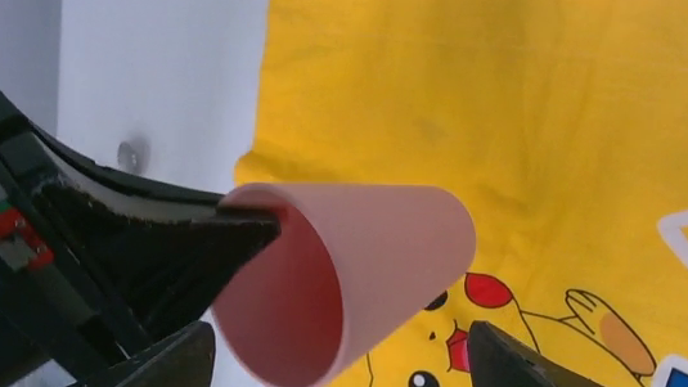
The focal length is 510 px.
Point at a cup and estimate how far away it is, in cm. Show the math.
Location: (378, 255)
Opposite edges: (341, 372), (346, 184)
Span in pixels = √((346 - 341)² + (372 - 184)²) = 188 px
Real span ≈ 7.9 cm
Depth = focal length × real span / span in pixels = 510 × 7.9 / 188 = 21.4 cm
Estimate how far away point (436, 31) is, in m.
0.377
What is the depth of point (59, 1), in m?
0.599
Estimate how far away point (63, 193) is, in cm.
14.4
